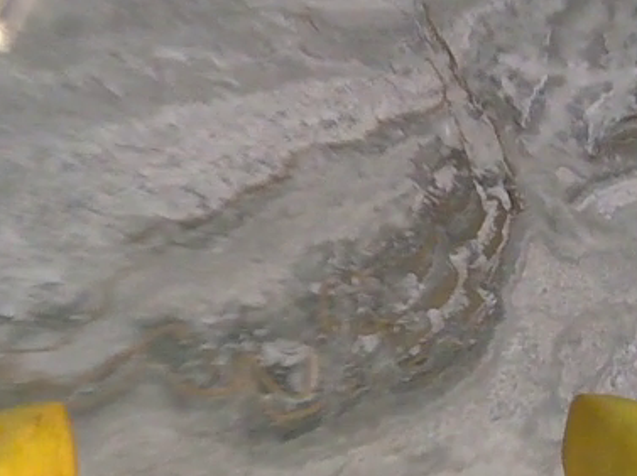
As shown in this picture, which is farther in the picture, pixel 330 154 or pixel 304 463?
pixel 330 154

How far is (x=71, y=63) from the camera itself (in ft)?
0.631

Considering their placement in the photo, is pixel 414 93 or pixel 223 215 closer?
pixel 223 215

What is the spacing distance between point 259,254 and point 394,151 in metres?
0.053

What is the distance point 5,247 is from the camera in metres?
0.172

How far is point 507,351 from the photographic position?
0.187 metres

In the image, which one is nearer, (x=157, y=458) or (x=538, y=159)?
(x=157, y=458)

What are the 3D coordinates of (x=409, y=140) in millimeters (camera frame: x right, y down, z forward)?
(28, -30, 203)

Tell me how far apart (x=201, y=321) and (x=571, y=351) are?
10.4cm

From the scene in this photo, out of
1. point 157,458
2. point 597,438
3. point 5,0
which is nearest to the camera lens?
point 597,438

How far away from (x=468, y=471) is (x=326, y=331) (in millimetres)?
51

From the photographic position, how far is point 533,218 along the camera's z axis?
7.94 inches

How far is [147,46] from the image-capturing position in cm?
19.9

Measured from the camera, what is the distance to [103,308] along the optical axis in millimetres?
171

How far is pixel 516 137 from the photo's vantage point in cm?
21.1

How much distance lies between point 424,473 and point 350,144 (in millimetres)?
94

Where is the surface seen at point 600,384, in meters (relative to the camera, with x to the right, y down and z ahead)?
(0.079, 0.041, 0.188)

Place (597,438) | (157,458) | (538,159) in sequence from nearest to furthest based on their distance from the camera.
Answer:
(597,438), (157,458), (538,159)

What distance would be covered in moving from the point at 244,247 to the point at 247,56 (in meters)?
0.063

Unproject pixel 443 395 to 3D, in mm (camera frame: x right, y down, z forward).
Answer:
(33, 42, 179)

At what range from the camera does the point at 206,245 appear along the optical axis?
0.596ft

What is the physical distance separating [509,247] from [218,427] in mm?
97

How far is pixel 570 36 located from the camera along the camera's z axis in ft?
0.751
